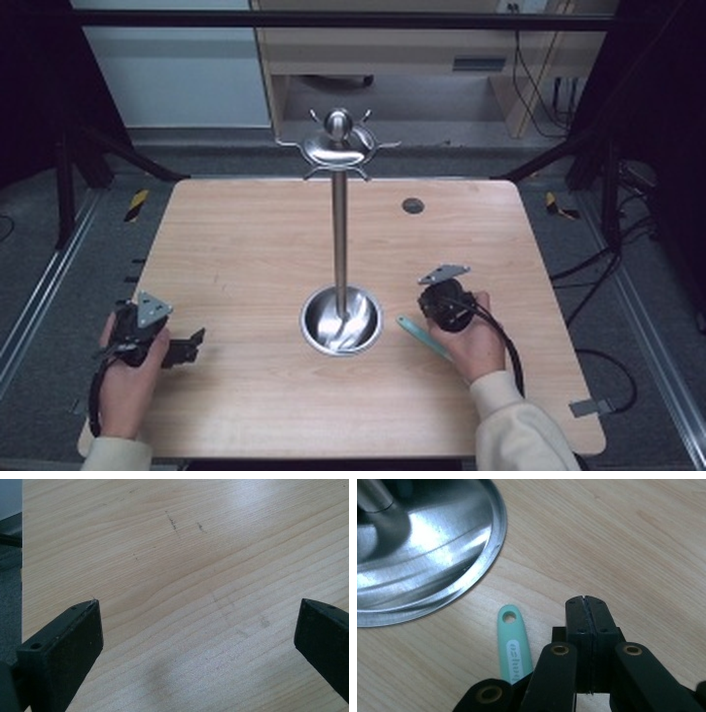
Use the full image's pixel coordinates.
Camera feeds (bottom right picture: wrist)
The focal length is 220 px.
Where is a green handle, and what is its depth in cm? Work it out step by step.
Location: (514, 643)
Endpoints: (498, 645), (528, 642)
Apparent size = √((528 − 498)² + (645 − 642)²) = 30 px
True size ≈ 1.7 cm
Depth = focal length × true size ÷ apparent size = 220 × 1.7 ÷ 30 = 12.5 cm
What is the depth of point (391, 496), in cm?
13.4
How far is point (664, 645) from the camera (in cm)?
14.0
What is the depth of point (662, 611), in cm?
14.9
